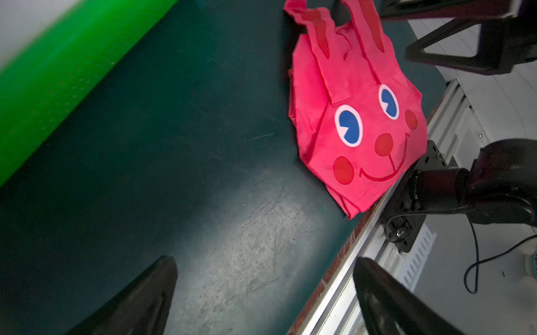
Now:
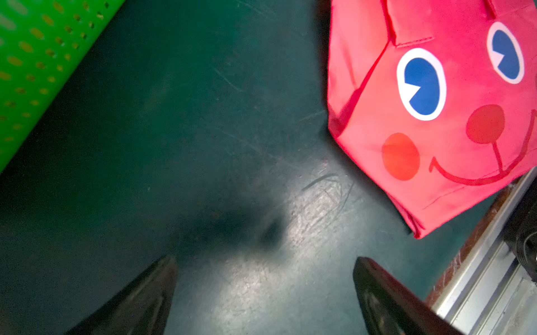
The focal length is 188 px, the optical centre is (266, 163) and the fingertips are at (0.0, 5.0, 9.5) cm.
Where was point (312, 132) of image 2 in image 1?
[259, 149]
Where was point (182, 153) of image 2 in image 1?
[163, 158]
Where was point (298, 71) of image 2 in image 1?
[248, 107]
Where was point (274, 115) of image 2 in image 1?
[232, 135]
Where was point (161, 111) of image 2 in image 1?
[149, 128]
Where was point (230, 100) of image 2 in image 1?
[201, 123]
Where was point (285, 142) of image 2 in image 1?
[239, 154]
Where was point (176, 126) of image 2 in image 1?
[159, 139]
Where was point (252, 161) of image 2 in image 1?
[215, 166]
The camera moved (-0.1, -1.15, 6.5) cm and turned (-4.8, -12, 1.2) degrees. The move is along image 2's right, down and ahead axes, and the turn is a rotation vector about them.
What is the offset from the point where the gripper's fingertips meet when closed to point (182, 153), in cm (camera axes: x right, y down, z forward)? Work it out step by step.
Match in image 1: (163, 158)
Lens distortion: small
Corrected for the turn = (163, 158) rotated by (4.8, 12, -1.2) degrees = (209, 145)
Disparity in x = 209 − 182 = 27 px
Pixels from centre = 209 − 266 = -57 px
Depth = (focal length × move right − pixels from centre × move ahead) ÷ disparity = (188 × (-0.1) − (-57) × 6.5) ÷ 27 = (-18.8 − (-370.5)) ÷ 27 = 351.7 ÷ 27 = 13.0 cm
Right of the camera = (x − centre x) × depth ÷ focal length = (182 − 266) × 13.0 ÷ 188 = -5.8 cm
Down from the camera = (y − centre y) × depth ÷ focal length = (153 − 163) × 13.0 ÷ 188 = -0.7 cm
From the fingertips = (right, down, depth) − fingertips = (-5.8, -0.7, 13.0) − (0.0, 5.0, 9.5) = (-5.8, -5.7, 3.5) cm
If I closed now, would that point be between the fingertips? no
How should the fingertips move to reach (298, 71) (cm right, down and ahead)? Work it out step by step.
Match in image 1: (248, 107)
Lens distortion: small
Corrected for the turn = (248, 107) rotated by (4.8, 12, -1.2) degrees = (286, 89)
Disparity in y = 89 − 71 = 18 px
Pixels from centre = 89 − 163 = -74 px
Depth = (focal length × move down − pixels from centre × move ahead) ÷ disparity = (188 × (-1.15) − (-74) × 6.5) ÷ 18 = (-216.2 − (-481)) ÷ 18 = 264.8 ÷ 18 = 14.7 cm
Right of the camera ≈ 2.5 cm
Down from the camera ≈ -6.7 cm
From the fingertips = (right, down, depth) − fingertips = (2.5, -6.7, 14.7) − (0.0, 5.0, 9.5) = (2.5, -11.7, 5.2) cm
If I closed now, would that point be between the fingertips? no
